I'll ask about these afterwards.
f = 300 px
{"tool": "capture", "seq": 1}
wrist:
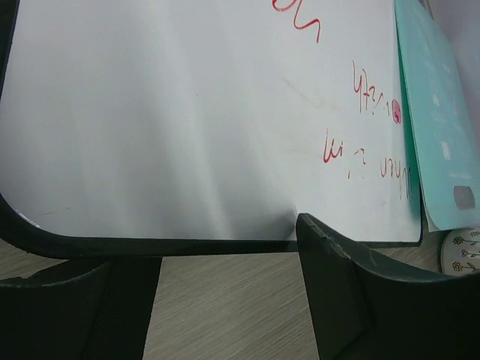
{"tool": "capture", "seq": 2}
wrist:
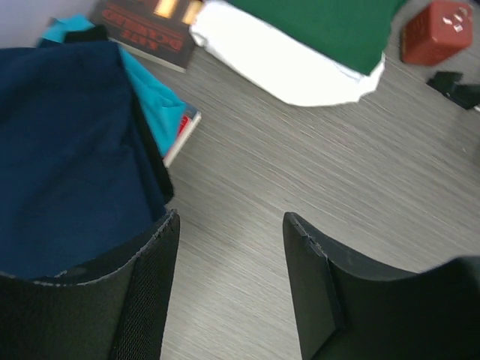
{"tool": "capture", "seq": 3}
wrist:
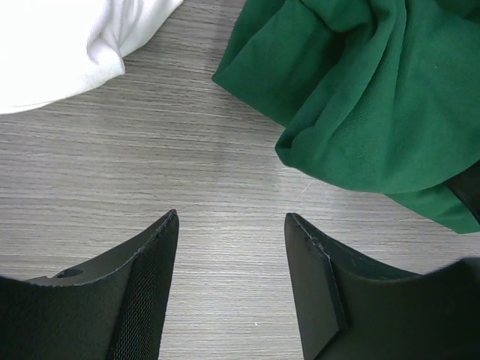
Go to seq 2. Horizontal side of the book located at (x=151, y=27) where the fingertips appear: right
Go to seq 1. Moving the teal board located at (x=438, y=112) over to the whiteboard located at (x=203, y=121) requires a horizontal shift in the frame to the left.
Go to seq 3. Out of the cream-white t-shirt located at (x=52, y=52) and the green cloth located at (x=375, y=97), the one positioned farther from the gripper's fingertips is the cream-white t-shirt.
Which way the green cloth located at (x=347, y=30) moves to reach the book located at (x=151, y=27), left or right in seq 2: left.
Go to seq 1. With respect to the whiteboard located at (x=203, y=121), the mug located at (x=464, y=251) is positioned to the right in the frame.
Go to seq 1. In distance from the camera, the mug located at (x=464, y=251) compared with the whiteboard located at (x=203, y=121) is farther.
